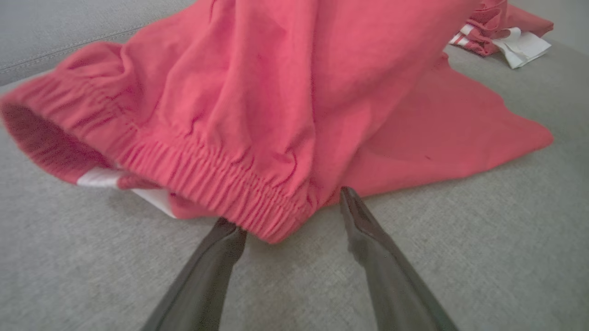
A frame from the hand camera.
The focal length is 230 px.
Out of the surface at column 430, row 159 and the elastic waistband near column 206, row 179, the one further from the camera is the surface at column 430, row 159.
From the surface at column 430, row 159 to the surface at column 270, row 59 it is 0.108 metres.
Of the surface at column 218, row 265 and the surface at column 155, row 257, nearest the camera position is the surface at column 218, row 265.
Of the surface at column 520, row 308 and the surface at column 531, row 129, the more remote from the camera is the surface at column 531, row 129.
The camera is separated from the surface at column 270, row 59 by 0.089 metres.
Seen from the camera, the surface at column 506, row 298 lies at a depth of 0.101 metres.
